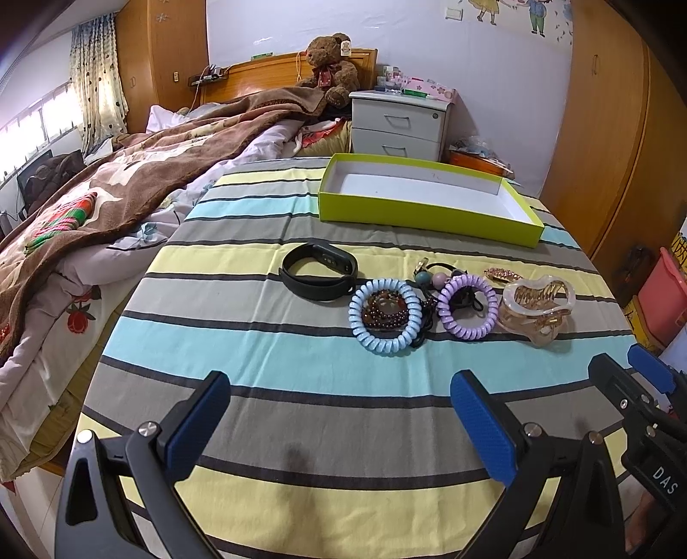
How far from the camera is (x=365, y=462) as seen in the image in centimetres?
12.7

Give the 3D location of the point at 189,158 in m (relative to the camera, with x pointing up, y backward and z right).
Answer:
(0.444, -0.666, -0.482)

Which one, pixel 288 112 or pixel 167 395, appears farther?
pixel 288 112

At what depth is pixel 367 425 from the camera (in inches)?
5.62

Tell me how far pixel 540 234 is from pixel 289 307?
0.997 feet

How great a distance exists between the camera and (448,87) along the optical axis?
98.1cm

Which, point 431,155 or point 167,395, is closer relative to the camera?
point 167,395

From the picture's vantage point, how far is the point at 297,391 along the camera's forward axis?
0.157 meters

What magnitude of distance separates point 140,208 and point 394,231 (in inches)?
21.11

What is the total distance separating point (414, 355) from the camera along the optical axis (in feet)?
0.574

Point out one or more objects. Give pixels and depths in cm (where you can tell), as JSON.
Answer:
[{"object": "black fitness band", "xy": [317, 276]}, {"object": "shallow lime-green cardboard box", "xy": [430, 215], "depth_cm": 26.0}, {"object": "striped counter", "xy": [300, 386], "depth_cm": 15.9}]

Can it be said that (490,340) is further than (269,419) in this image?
Yes

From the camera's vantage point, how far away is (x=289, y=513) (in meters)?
0.105

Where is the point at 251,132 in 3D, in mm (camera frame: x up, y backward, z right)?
(537, -713, -289)

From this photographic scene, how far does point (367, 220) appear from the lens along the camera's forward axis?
277 millimetres

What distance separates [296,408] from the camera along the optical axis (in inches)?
5.88

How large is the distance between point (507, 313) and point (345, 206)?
18.7cm

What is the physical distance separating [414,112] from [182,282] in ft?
3.385
